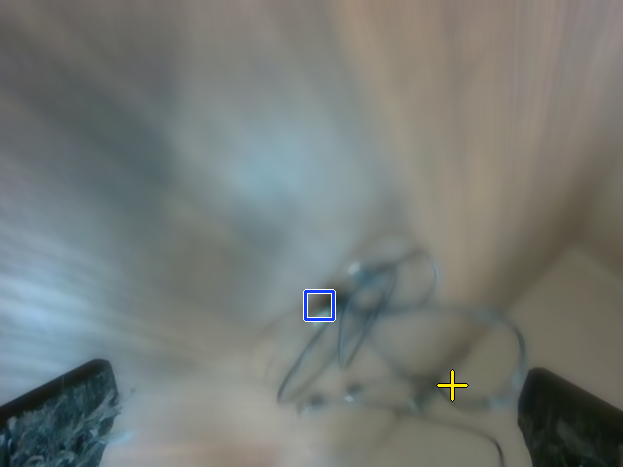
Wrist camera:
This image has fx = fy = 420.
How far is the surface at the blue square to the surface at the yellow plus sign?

0.828 m

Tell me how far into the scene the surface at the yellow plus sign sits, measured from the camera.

0.981 m

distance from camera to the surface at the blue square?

0.287 m

